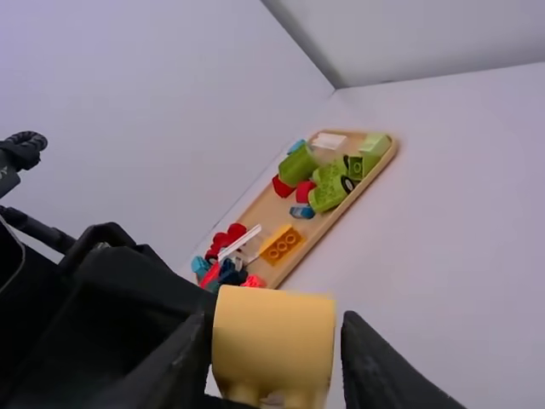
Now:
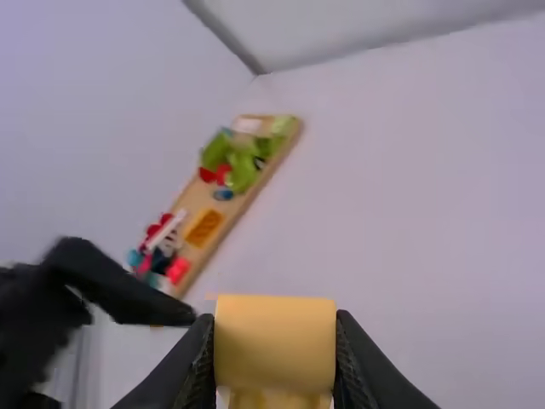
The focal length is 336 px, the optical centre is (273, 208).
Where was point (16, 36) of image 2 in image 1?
[116, 44]
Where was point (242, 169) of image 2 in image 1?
[325, 188]
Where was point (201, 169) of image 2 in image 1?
[276, 183]
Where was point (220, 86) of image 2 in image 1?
[298, 98]
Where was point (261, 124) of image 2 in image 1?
[347, 141]
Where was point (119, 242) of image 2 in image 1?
[184, 247]
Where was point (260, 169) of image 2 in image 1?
[347, 189]
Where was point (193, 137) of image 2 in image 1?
[266, 148]
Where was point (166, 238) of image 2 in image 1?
[237, 250]
